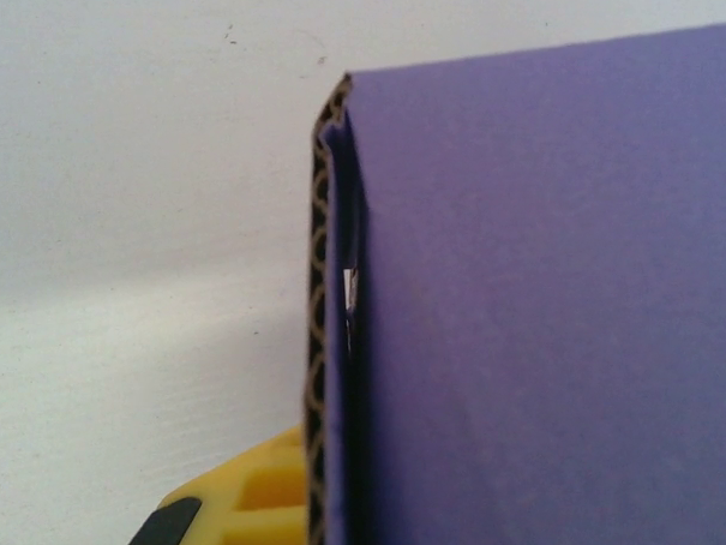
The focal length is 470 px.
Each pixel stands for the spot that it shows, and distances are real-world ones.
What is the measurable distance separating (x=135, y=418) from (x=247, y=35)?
0.15m

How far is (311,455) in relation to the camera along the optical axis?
7.5 cm

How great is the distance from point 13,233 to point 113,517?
0.11 meters

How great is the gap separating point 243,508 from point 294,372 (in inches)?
4.92

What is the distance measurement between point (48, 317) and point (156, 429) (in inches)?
2.18

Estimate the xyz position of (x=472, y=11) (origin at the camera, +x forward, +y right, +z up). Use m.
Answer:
(0.216, 0.051, 0.121)

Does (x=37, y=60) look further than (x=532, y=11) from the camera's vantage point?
No

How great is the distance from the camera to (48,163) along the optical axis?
168mm

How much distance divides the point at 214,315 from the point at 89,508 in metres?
0.08

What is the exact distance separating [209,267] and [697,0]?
0.29 metres

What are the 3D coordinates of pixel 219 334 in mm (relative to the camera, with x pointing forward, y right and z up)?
(180, -55, -24)

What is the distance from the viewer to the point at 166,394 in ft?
0.57

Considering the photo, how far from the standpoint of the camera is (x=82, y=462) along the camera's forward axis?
165mm

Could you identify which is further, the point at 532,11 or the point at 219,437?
the point at 532,11

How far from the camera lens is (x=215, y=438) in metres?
0.18

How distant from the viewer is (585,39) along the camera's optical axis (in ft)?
0.76

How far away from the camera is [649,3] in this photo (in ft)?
0.80

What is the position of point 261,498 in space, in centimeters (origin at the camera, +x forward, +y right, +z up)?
(7.1, -1.5, -3.4)

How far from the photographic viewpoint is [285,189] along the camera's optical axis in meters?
0.19

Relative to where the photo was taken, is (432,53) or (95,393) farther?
(432,53)

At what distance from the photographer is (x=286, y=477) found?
0.234ft
